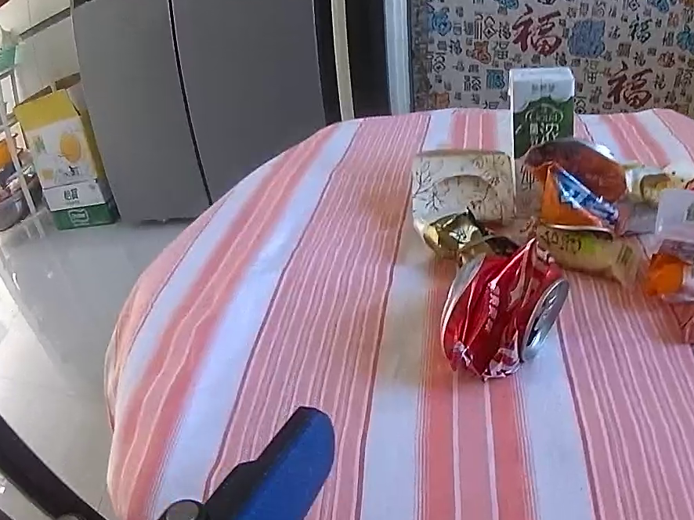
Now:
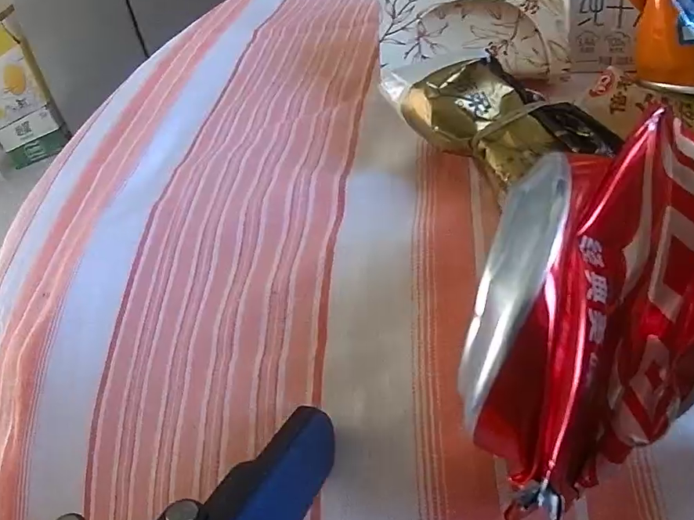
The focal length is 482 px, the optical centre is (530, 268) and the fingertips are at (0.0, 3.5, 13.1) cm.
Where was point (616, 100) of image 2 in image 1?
[531, 234]
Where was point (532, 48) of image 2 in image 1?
[493, 205]
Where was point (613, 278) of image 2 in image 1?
[503, 300]
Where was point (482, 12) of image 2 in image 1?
[468, 183]
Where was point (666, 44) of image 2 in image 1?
[554, 204]
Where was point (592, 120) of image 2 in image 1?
[515, 245]
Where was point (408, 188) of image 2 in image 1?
[425, 274]
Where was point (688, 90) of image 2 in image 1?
[566, 227]
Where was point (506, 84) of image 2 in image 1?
[475, 226]
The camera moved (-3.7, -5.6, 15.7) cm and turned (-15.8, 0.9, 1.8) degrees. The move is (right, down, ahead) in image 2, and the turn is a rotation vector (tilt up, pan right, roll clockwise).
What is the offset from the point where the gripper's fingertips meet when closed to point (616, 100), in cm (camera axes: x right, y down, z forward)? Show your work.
Match in image 1: (531, 234)
Lens distortion: small
With the camera's turn undone = (531, 234) rotated by (15.8, -0.9, -1.8) degrees = (520, 94)
Parallax in x = 520 − 616 = -96 px
Pixels from centre = 520 − 530 = -10 px
Depth = (focal length × move right − pixels from centre × move ahead) / parallax = (482 × (-3.7) − (-10) × 15.7) / (-96) = (-1783.4 − (-157)) / (-96) = -1626.4 / (-96) = 16.9 cm
Right of the camera ≈ 3.2 cm
Down from the camera ≈ -6.2 cm
Offset = (right, down, depth) − fingertips = (3.2, -6.2, 16.9) − (0.0, 3.5, 13.1) = (3.2, -9.7, 3.8) cm
If I closed now, would that point be between the fingertips? no
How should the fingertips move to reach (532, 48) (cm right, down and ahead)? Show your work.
Match in image 1: (493, 205)
Lens distortion: large, but it mostly cancels out here
With the camera's turn undone = (493, 205) rotated by (15.8, -0.9, -1.8) degrees = (478, 62)
Parallax in x = 478 − 532 = -54 px
Pixels from centre = 478 − 530 = -52 px
Depth = (focal length × move right − pixels from centre × move ahead) / parallax = (482 × (-3.7) − (-52) × 15.7) / (-54) = (-1783.4 − (-816.4)) / (-54) = -967 / (-54) = 17.9 cm
Right of the camera ≈ 0.1 cm
Down from the camera ≈ -8.8 cm
Offset = (right, down, depth) − fingertips = (0.1, -8.8, 17.9) − (0.0, 3.5, 13.1) = (0.1, -12.3, 4.8) cm
If I closed now, would that point be between the fingertips? no
